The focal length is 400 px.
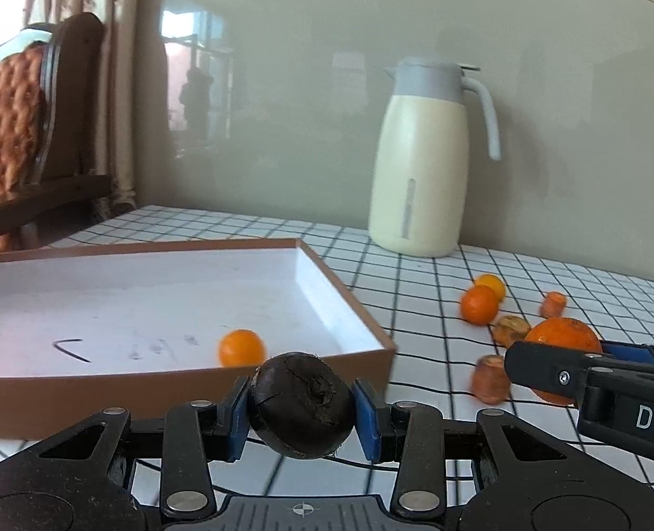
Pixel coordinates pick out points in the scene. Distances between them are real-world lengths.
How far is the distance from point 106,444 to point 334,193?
0.63 meters

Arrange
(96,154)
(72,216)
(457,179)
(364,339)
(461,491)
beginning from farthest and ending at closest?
(96,154)
(72,216)
(457,179)
(364,339)
(461,491)

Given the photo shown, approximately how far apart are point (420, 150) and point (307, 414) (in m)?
0.43

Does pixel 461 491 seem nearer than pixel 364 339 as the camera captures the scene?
Yes

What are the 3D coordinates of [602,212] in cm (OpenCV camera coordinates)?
(49.2, -10.3, 57.7)

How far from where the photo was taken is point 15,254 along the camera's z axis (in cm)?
30.4

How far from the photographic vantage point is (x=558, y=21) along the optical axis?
1.628 feet

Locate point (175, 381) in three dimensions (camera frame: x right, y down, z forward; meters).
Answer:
(-0.074, 0.056, 0.178)

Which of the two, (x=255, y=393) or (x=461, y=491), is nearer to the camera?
(x=255, y=393)

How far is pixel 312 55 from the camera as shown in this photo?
1.993 ft

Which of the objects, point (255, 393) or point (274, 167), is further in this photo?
point (274, 167)

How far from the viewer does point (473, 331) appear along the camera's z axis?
0.35 metres

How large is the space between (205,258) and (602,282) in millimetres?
580

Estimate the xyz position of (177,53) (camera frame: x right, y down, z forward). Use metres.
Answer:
(-0.279, -0.414, 0.644)

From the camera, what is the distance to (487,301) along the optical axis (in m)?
0.35

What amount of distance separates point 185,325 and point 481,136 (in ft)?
1.76

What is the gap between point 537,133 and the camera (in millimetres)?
569

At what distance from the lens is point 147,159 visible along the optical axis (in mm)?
721

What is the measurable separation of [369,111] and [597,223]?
1.474 ft

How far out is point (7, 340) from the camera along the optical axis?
0.789ft

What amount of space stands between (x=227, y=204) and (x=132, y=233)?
21.9 centimetres

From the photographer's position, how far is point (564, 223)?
600 mm

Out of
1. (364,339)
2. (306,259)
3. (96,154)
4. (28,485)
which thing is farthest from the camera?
(96,154)
